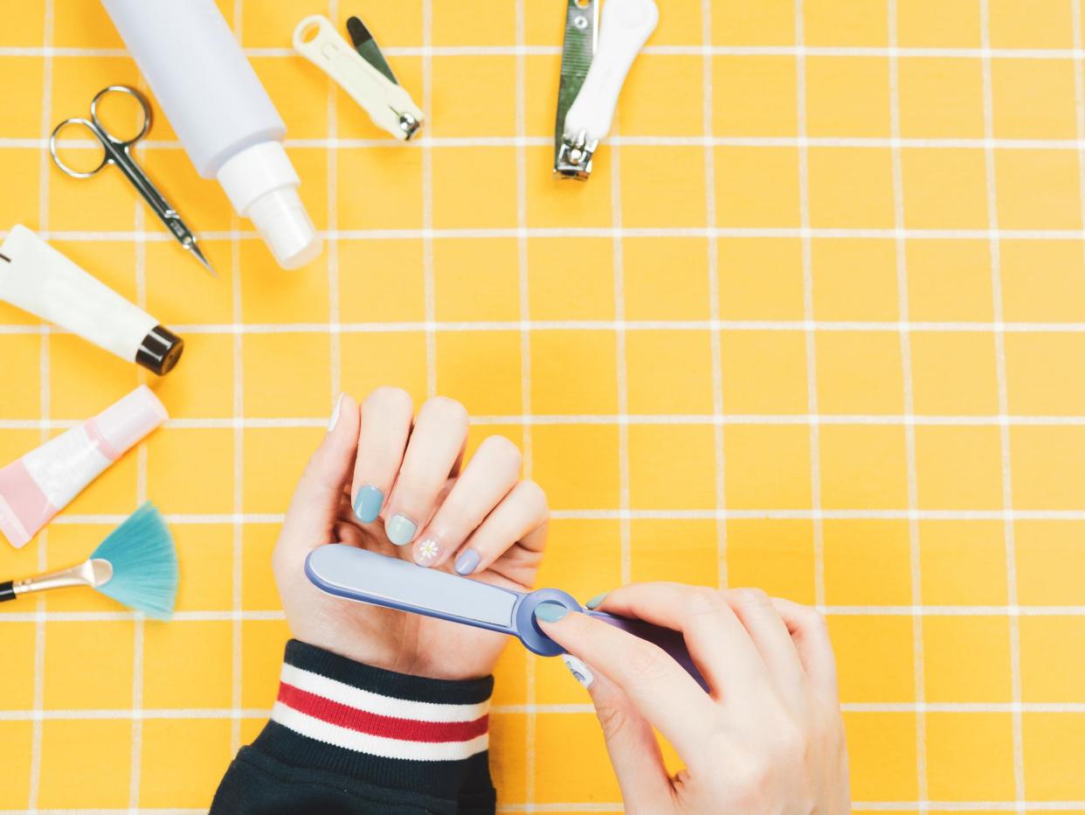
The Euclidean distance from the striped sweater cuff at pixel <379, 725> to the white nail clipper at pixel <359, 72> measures 26.7 cm.
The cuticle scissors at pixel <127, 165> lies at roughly 53.2 cm from the camera.
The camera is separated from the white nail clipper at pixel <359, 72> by 52.7 cm.
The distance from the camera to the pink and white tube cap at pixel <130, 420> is 52.6 cm.
